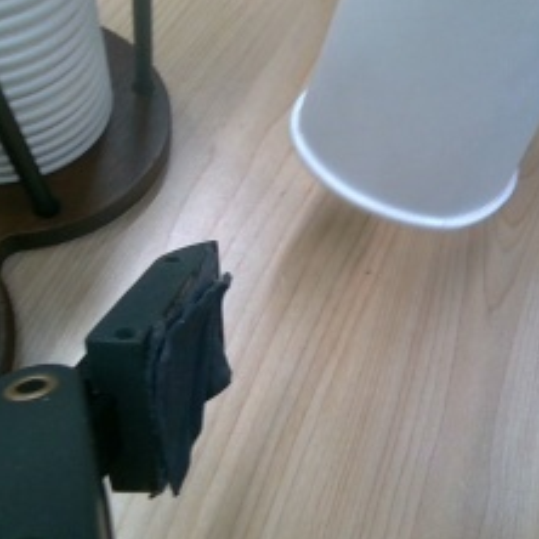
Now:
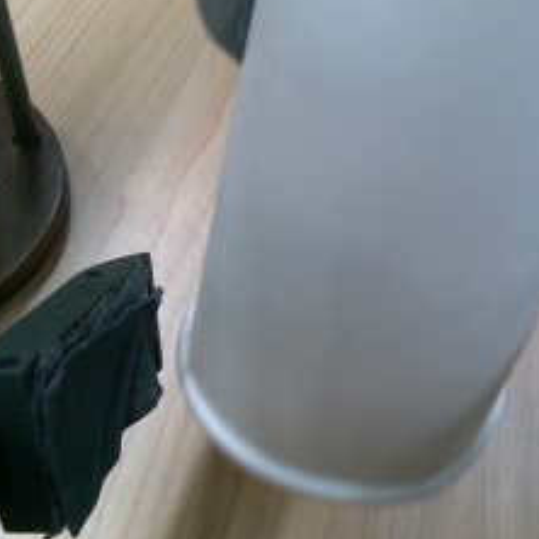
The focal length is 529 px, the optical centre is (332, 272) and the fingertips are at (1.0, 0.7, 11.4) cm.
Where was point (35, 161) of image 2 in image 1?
[148, 107]
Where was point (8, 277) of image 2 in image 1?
[121, 197]
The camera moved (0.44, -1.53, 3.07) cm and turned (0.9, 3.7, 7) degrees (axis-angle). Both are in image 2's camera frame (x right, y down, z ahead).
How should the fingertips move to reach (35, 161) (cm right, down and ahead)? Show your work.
Match in image 1: (148, 107)
Lens distortion: small
With the camera's turn undone = (148, 107) rotated by (-0.9, -3.7, -7) degrees = (91, 138)
Parallax in x = 91 − 35 = 56 px
Pixels from centre = 91 − 332 = -241 px
Depth = (focal length × move right − pixels from centre × move ahead) ÷ parallax = (529 × 0.44 − (-241) × 3.07) ÷ 56 = (232.76 − (-739.87)) ÷ 56 = 972.63 ÷ 56 = 17.4 cm
Right of the camera = (x − centre x) × depth ÷ focal length = (35 − 332) × 17.4 ÷ 529 = -9.8 cm
Down from the camera = (y − centre y) × depth ÷ focal length = (161 − 272) × 17.4 ÷ 529 = -3.7 cm
From the fingertips = (right, down, depth) − fingertips = (-9.8, -3.7, 17.4) − (1.0, 0.7, 11.4) = (-10.8, -4.4, 6.0) cm
Between the fingers? no
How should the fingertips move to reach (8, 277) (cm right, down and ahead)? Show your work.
Match in image 1: (121, 197)
Lens distortion: small
With the camera's turn undone = (121, 197) rotated by (-0.9, -3.7, -7) degrees = (73, 232)
Parallax in x = 73 − 8 = 65 px
Pixels from centre = 73 − 332 = -259 px
Depth = (focal length × move right − pixels from centre × move ahead) ÷ parallax = (529 × 0.44 − (-259) × 3.07) ÷ 65 = (232.76 − (-795.13)) ÷ 65 = 1027.89 ÷ 65 = 15.8 cm
Right of the camera = (x − centre x) × depth ÷ focal length = (8 − 332) × 15.8 ÷ 529 = -9.7 cm
Down from the camera = (y − centre y) × depth ÷ focal length = (277 − 272) × 15.8 ÷ 529 = 0.1 cm
From the fingertips = (right, down, depth) − fingertips = (-9.7, 0.1, 15.8) − (1.0, 0.7, 11.4) = (-10.7, -0.6, 4.4) cm
Between the fingers? no
